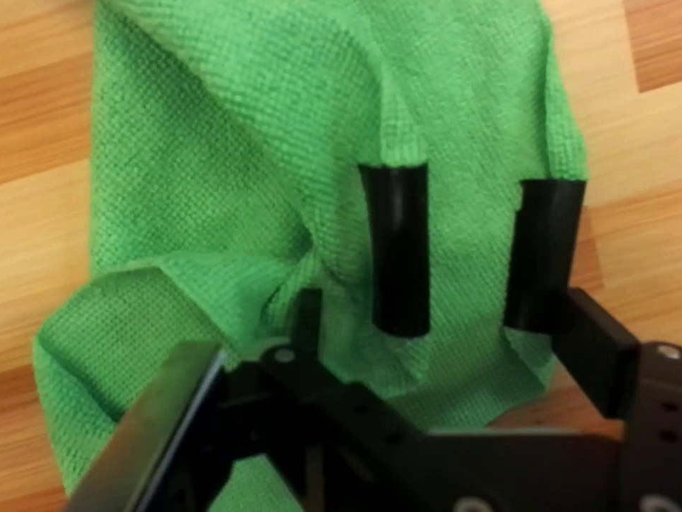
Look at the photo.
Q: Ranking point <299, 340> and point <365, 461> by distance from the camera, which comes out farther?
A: point <299, 340>
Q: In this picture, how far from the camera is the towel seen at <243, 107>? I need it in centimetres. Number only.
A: 14.7
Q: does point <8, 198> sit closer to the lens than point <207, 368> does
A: no
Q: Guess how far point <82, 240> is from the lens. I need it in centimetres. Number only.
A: 18.1
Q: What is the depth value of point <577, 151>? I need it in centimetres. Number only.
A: 16.6
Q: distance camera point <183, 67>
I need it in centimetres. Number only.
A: 16.3
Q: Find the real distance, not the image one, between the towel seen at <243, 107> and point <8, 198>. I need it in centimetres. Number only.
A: 9.2
